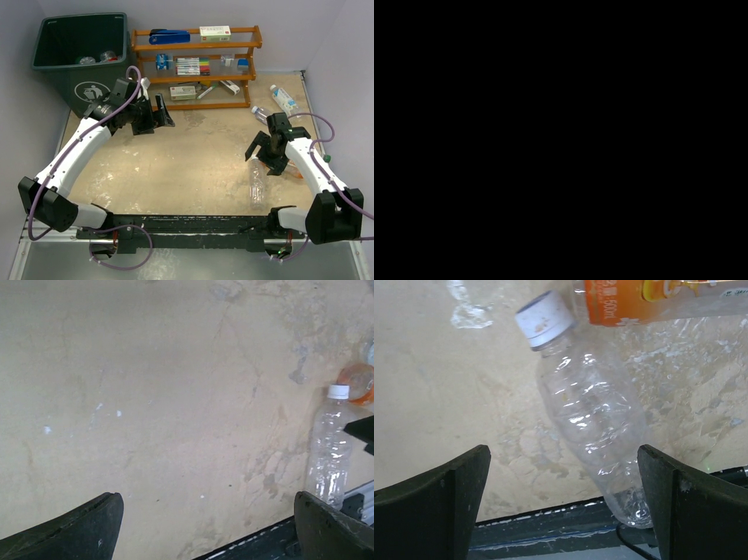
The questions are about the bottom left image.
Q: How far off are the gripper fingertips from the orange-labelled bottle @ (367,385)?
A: 423 mm away.
